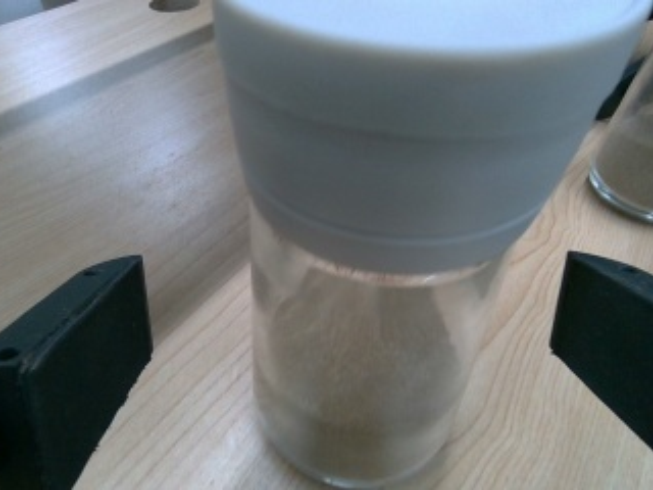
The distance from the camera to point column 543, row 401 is 16.7 centimeters.
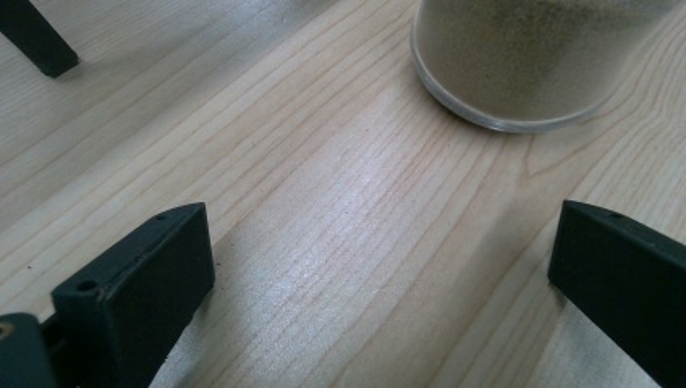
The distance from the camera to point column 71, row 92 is 17.4 centimeters.
